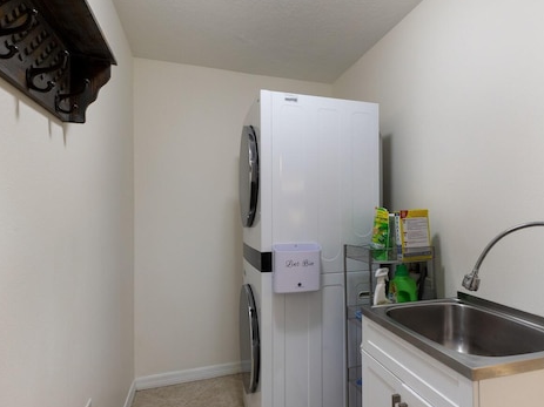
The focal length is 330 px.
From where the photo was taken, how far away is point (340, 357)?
182cm

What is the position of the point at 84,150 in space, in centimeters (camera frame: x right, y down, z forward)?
(-80, -23, 152)

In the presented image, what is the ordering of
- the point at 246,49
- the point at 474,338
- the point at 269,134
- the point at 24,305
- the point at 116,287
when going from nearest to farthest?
the point at 24,305, the point at 474,338, the point at 269,134, the point at 116,287, the point at 246,49

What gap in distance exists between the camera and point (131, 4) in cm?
206

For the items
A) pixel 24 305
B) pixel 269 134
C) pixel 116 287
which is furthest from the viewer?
pixel 116 287

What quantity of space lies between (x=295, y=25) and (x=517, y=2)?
1.29 metres

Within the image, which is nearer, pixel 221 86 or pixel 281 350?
pixel 281 350

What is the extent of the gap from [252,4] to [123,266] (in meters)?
1.86

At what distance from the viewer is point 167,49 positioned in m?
2.59

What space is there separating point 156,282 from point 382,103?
221 centimetres

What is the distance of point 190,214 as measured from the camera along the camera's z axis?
9.31 feet

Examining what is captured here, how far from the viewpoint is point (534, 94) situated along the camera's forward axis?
1193 mm

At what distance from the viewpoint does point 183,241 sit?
2817mm

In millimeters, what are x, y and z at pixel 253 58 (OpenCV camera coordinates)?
(-134, -1149, 2648)

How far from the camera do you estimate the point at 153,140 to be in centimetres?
277

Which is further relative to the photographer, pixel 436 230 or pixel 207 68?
pixel 207 68

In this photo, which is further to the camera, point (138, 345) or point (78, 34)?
point (138, 345)

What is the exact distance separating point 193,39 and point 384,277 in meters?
2.05

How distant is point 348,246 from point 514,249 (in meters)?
0.78

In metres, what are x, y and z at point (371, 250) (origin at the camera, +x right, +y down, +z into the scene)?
(0.52, 0.24, 1.65)

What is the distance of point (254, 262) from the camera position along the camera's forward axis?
1.87 meters

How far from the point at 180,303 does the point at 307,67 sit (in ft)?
7.30

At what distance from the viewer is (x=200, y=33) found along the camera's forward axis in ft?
7.64
